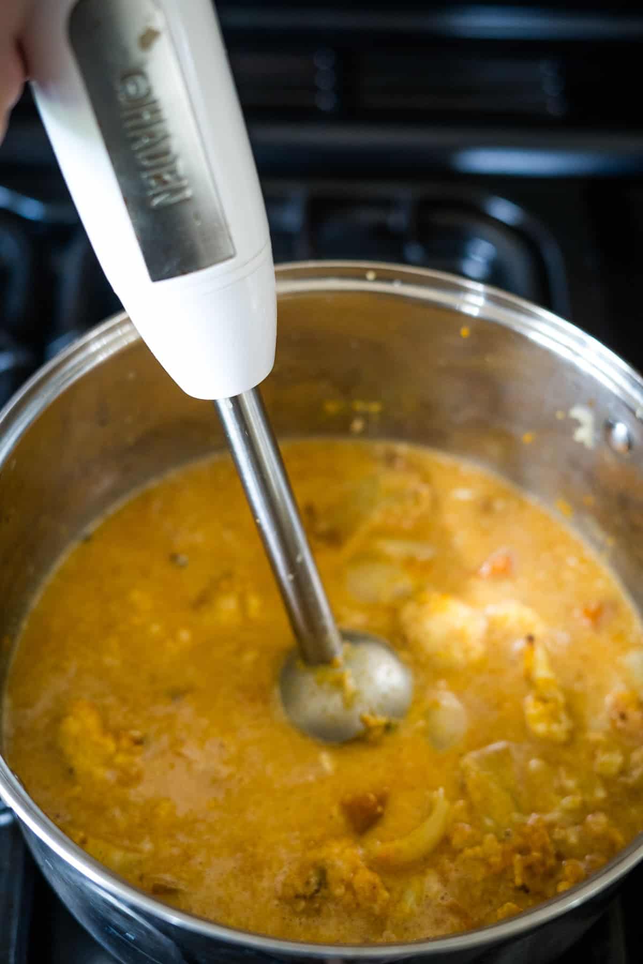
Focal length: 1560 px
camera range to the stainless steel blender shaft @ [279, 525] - 66.8 centimeters
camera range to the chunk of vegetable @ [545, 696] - 75.1 centimeters
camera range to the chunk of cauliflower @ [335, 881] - 67.5 centimeters
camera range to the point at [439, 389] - 85.2 centimeters
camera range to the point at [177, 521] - 85.4 centimeters
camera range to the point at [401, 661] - 76.8 centimeters
